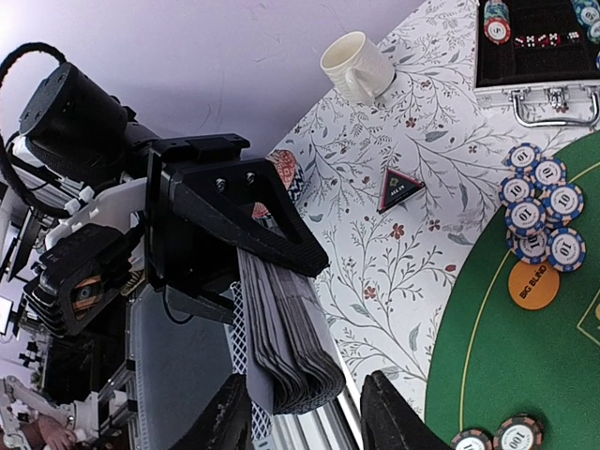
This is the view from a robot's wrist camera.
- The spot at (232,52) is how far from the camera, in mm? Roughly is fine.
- The depth is 546 millimeters.
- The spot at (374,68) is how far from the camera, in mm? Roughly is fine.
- The depth is 445 millimeters.
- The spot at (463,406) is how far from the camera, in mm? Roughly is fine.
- The depth is 224 millimeters.
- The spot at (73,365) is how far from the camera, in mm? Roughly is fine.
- The depth is 2560 millimeters.
